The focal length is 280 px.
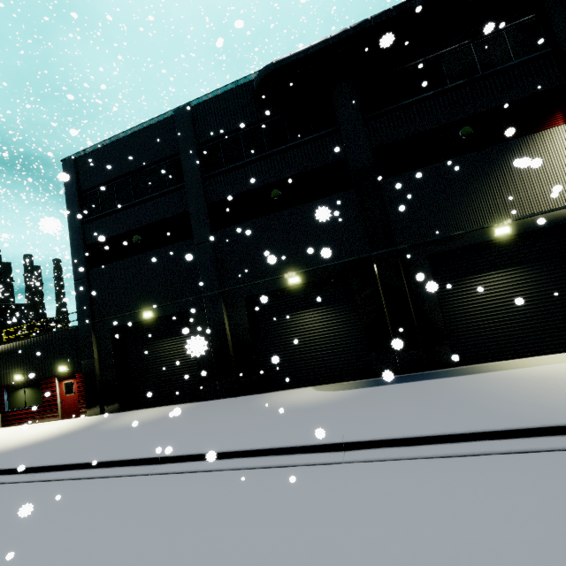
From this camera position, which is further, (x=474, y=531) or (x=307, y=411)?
(x=307, y=411)

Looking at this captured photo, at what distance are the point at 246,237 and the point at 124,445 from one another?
30.3 feet

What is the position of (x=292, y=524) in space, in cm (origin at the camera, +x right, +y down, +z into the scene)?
(15, 383, 448)

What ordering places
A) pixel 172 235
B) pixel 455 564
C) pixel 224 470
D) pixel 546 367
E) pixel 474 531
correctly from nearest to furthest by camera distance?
pixel 455 564
pixel 474 531
pixel 224 470
pixel 546 367
pixel 172 235

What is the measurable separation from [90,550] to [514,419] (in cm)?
827

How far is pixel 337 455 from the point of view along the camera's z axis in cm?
621

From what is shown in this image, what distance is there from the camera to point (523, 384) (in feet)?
25.1

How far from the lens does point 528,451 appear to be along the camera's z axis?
511 centimetres

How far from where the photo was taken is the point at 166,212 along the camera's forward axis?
14875 millimetres

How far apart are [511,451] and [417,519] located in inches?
98.7

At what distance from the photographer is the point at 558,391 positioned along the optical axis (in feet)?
22.2

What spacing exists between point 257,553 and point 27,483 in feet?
28.2

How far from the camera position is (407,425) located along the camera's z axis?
657 centimetres

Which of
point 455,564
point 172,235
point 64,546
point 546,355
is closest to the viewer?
point 455,564

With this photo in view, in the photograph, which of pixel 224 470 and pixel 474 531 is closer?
pixel 474 531

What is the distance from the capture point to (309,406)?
30.8 feet

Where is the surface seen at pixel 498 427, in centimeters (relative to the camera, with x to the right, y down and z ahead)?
(427, 287, 562)

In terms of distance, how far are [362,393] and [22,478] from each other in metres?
10.9

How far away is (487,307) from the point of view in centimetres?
1081

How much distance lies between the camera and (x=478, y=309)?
10.9m

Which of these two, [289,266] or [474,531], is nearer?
[474,531]

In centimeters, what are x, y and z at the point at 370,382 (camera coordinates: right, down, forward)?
(332, 380, 1080)

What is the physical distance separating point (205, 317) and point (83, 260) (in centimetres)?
832
